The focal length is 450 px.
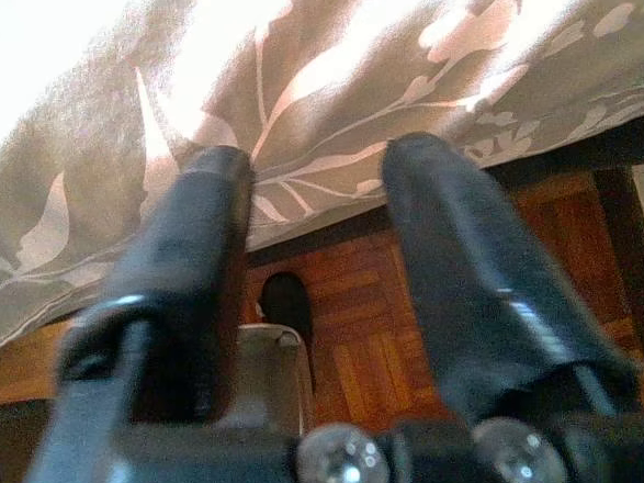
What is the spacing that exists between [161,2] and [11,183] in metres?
0.062

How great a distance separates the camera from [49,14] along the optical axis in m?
0.102

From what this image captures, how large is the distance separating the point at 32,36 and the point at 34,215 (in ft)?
0.161

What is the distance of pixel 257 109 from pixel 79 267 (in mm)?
82

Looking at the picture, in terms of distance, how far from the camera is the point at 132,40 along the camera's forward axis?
10.5cm

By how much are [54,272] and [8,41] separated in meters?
0.074

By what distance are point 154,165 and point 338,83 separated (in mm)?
57

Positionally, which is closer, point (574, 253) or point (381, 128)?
point (381, 128)

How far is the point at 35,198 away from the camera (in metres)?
0.121

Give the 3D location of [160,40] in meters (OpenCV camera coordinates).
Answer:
(-0.040, -0.050, 0.107)

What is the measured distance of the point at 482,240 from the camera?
0.062m

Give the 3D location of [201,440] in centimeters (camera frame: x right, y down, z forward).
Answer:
(-1.5, 2.4, 5.4)

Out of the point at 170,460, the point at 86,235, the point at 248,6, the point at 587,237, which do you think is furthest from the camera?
the point at 587,237

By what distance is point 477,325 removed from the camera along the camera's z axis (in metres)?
0.061

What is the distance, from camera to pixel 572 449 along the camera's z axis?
0.179ft

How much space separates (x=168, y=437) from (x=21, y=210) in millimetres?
100

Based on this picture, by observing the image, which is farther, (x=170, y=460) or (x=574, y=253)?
(x=574, y=253)

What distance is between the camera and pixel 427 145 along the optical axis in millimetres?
103

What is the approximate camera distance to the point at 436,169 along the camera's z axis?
8.1cm

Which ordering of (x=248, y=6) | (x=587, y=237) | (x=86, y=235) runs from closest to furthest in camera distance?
(x=248, y=6) → (x=86, y=235) → (x=587, y=237)

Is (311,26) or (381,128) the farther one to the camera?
(381,128)

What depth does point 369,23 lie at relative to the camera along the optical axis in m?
0.115

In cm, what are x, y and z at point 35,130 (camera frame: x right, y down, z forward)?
(-7.2, -2.8, 10.9)
